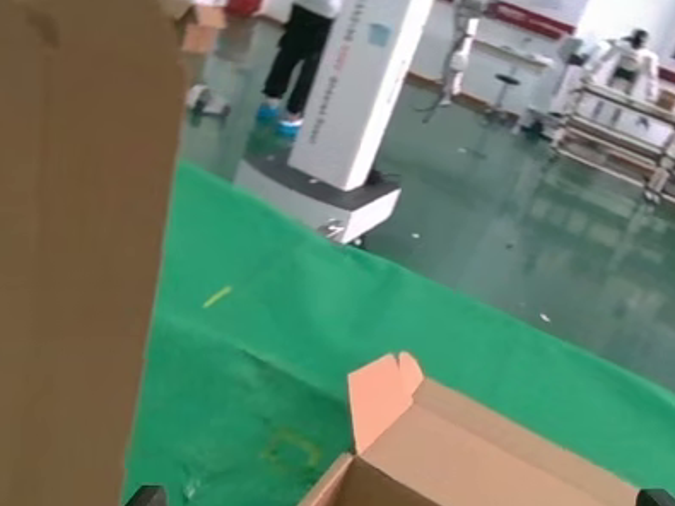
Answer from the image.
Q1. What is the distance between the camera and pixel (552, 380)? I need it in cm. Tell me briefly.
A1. The photo places pixel (552, 380) at a depth of 69.6 centimetres.

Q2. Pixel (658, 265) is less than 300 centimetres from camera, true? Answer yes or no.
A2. No

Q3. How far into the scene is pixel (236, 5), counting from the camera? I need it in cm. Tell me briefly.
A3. The camera depth at pixel (236, 5) is 732.0 centimetres.

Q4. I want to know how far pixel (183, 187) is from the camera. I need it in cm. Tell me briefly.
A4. The distance from the camera to pixel (183, 187) is 82.3 centimetres.

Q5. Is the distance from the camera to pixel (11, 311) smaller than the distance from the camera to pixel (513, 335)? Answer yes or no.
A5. Yes

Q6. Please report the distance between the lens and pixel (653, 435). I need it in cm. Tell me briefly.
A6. Pixel (653, 435) is at a depth of 66.3 centimetres.

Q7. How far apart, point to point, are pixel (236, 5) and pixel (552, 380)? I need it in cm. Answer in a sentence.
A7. A string stretched from pixel (236, 5) to pixel (552, 380) would measure 734.2 centimetres.

